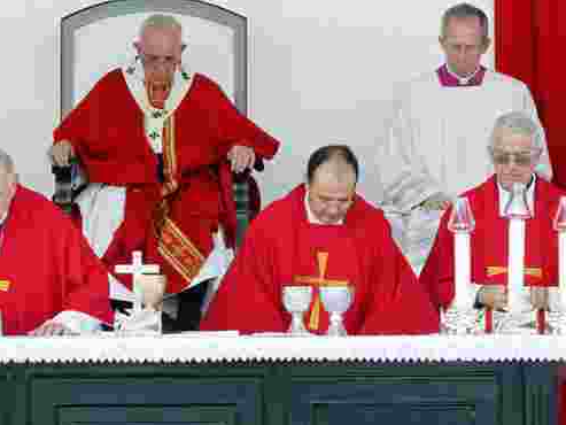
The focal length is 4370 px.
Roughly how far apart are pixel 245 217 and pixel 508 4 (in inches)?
108

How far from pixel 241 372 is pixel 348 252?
309 cm

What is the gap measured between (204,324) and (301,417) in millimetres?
3085

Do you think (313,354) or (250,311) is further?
(250,311)

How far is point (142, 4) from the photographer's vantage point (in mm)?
20636

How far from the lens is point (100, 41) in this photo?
820 inches

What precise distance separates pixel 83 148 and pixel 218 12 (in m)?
1.74

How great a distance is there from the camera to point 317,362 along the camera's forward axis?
1372cm

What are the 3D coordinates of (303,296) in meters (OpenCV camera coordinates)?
(0.07, 0.28, 14.53)

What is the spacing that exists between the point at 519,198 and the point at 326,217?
2.61 meters

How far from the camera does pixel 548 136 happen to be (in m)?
20.7

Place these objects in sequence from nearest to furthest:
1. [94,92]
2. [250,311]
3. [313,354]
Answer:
[313,354] → [250,311] → [94,92]

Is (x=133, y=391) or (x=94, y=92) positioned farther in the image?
(x=94, y=92)

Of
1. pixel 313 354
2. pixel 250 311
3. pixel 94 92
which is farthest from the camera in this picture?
pixel 94 92

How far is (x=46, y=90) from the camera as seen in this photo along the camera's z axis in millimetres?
21110

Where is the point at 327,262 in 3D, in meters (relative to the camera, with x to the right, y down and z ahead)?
(0.17, 0.19, 16.72)

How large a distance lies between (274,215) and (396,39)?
4.36 m

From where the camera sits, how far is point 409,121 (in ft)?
65.2

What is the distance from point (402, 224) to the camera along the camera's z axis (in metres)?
19.4

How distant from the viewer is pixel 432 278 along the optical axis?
17.4 m

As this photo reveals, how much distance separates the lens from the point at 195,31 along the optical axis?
2083cm

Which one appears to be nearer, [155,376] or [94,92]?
[155,376]

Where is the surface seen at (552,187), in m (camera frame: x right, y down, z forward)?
(1.09, -0.10, 17.70)
